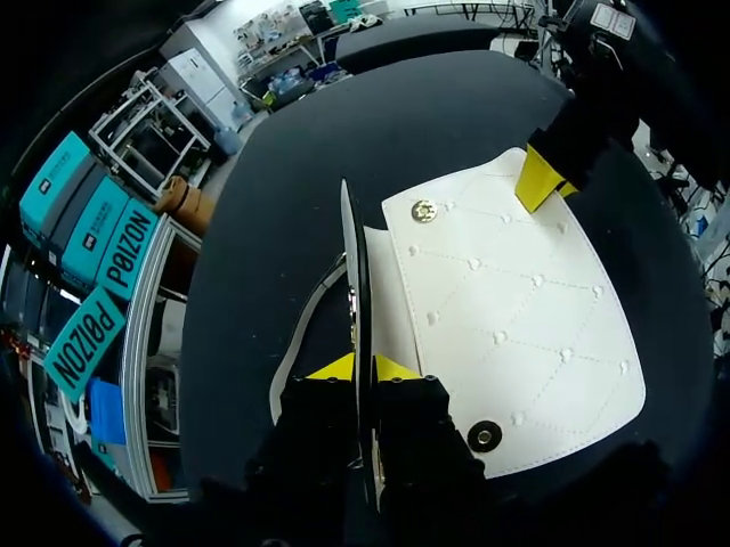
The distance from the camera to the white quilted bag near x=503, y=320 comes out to 11.9 cm.
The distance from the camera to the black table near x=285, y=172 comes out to 33.9 cm.
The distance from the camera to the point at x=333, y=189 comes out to 27.4 cm.
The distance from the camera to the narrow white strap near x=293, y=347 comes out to 20.4 cm.
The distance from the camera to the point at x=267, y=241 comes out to 28.1 cm.
